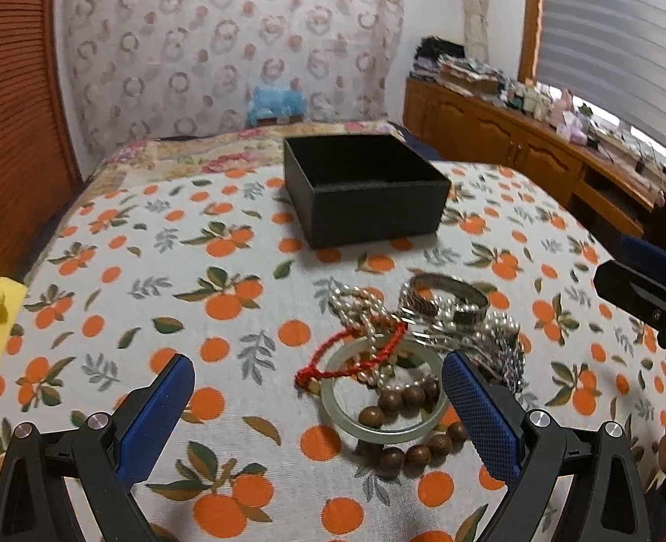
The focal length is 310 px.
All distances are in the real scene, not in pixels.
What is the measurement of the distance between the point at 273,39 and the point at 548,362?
85.39 inches

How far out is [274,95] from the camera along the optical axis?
1808 millimetres

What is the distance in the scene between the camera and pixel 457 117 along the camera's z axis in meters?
1.624

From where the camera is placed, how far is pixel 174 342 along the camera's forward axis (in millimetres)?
183

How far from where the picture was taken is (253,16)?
4.656 feet

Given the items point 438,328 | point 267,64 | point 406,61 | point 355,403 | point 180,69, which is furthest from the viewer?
point 406,61

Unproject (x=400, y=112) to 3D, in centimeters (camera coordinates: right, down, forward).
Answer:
(53.7, -123.6, 214.9)

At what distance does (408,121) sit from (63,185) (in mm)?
2254

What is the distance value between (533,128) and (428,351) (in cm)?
149.8

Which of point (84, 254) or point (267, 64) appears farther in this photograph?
point (267, 64)

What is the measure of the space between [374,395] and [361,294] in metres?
0.078

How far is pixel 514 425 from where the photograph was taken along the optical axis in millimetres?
64

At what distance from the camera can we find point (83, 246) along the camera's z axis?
24.6 centimetres

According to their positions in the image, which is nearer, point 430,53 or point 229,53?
point 229,53

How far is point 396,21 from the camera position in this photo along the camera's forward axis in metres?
1.627

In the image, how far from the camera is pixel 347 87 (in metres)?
1.901

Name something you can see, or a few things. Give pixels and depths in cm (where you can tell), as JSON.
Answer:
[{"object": "silver cuff", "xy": [443, 291], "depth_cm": 23.3}, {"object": "red cord", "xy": [349, 354]}, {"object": "orange-print cloth", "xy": [168, 278], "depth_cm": 22.4}, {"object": "pale green bangle", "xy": [381, 435]}]

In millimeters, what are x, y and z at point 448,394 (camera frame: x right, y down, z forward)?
(44, 46, 105)
